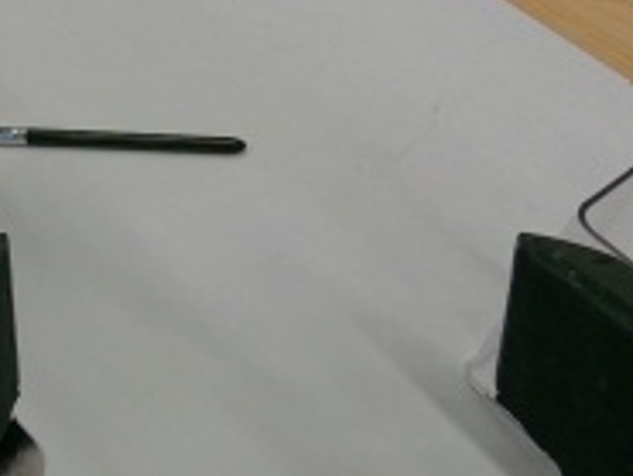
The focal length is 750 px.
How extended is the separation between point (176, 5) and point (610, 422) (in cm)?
36.5

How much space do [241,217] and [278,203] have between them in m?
0.019

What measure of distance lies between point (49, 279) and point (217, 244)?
71 millimetres

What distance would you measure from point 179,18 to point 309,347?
0.204m

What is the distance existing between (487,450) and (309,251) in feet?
0.336

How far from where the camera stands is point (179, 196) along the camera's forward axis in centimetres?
32.5

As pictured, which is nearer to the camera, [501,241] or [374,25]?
[501,241]

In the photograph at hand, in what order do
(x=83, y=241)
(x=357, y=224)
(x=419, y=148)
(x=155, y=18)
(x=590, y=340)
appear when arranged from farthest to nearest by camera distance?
(x=155, y=18) > (x=419, y=148) > (x=357, y=224) > (x=83, y=241) > (x=590, y=340)

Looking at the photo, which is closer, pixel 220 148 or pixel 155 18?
pixel 220 148

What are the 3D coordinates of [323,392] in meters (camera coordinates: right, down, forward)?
(0.001, 0.058, 0.283)

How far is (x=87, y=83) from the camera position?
358 mm

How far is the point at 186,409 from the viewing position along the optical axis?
27.0 cm

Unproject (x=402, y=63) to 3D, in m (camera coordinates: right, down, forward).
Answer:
(0.042, -0.090, 0.397)

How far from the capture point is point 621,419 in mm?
84

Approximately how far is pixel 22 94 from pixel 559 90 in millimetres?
269

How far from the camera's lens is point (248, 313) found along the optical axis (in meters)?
0.297

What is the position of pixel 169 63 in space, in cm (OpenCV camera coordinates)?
(-7.6, -9.0, 37.4)

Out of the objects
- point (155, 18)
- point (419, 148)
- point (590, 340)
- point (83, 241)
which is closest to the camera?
point (590, 340)

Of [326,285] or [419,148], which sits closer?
[326,285]

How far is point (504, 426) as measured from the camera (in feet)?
0.943

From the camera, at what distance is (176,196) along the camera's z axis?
32.5 centimetres

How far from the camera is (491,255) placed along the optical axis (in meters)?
0.332

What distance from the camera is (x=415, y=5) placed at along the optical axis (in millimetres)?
426
